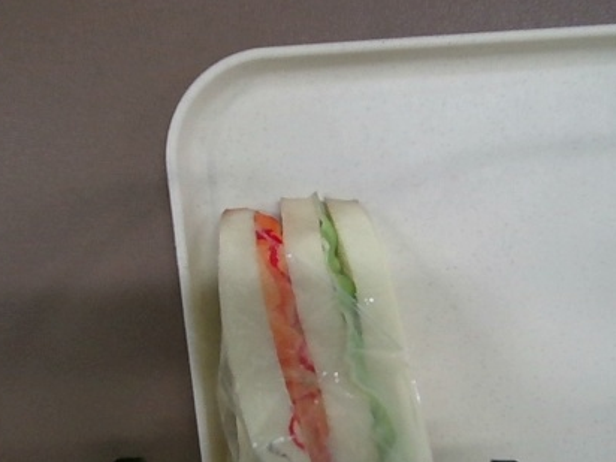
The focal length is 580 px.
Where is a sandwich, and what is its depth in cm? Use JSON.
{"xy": [325, 426], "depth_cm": 14.2}
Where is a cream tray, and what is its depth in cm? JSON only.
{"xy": [601, 216], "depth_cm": 19.8}
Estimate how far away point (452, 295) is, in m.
0.200
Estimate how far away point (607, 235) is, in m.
0.199
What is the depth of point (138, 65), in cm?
19.0
